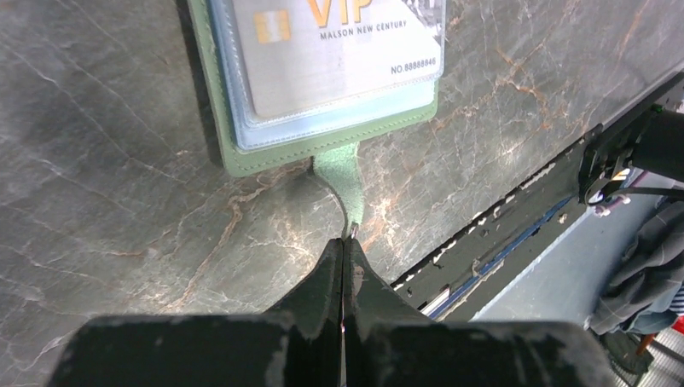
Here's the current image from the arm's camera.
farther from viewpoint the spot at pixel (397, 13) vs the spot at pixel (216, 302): the spot at pixel (216, 302)
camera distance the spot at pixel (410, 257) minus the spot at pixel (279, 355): 20.5 cm
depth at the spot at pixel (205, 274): 15.1 cm
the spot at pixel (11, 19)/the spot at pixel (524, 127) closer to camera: the spot at pixel (11, 19)
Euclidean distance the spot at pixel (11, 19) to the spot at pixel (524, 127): 26.4 cm
